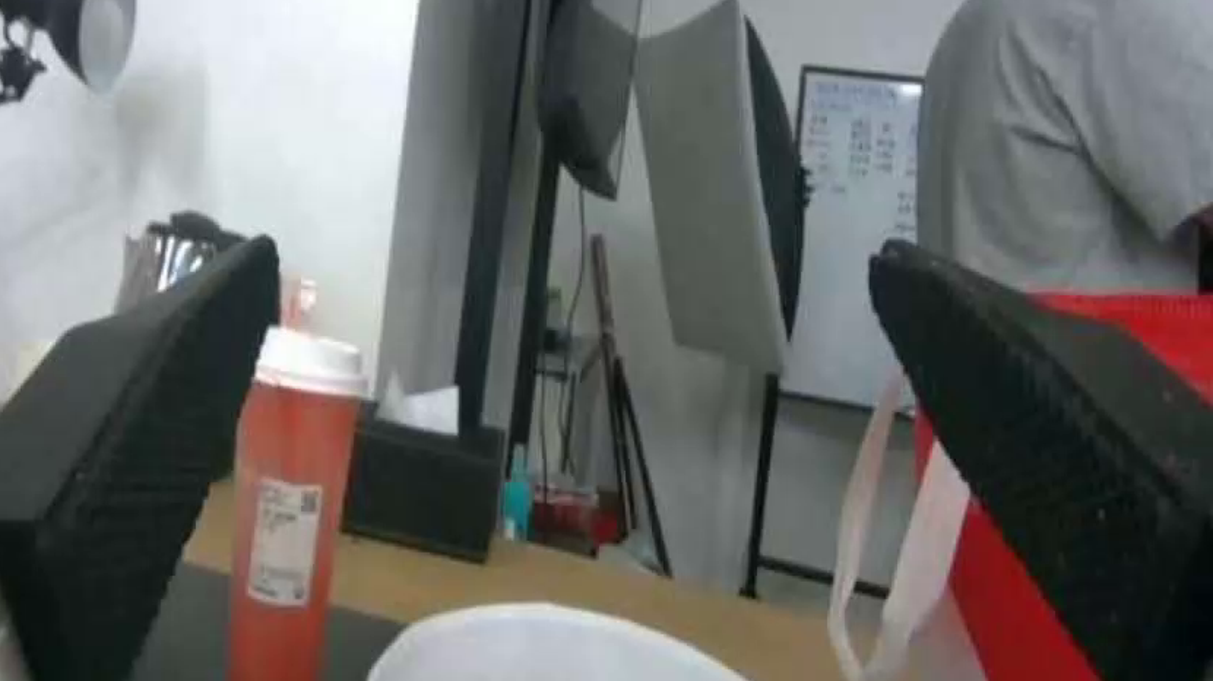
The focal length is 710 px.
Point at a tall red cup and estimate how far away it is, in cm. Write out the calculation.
Position in the image: (309, 386)
Edges: (238, 526), (333, 542)
Size in pixels = sqrt((333 - 238)^2 + (542 - 526)^2) = 96 px
Real size ≈ 6.0 cm
Depth = focal length * real size / size in pixels = 710 * 6.0 / 96 = 44.4 cm
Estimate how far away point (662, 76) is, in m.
1.916
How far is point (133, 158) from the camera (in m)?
0.987
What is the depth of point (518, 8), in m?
1.016
